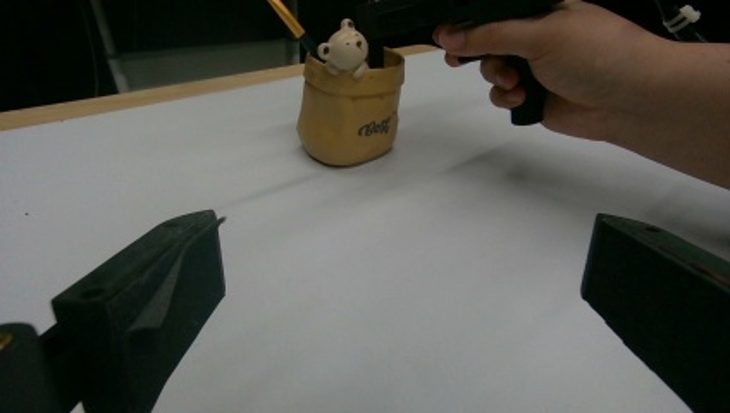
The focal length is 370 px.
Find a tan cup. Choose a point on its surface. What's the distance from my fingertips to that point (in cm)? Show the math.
Where the fingertips would meet: at (397, 227), depth ≈ 11.2 cm
Tan cup: at (348, 114), depth ≈ 27.3 cm
Ahead = object depth − fingertip depth = 27.3 − 11.2 = 16.1 cm
Right of the fingertips ≈ -2.2 cm
Down from the fingertips ≈ -7.5 cm
Total distance = √(ahead² + right² + down²) = √(16.1² + (-2.2)² + (-7.5)²) = 17.9 cm
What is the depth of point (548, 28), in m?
0.229
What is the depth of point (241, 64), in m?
1.652
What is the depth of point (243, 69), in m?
1.669
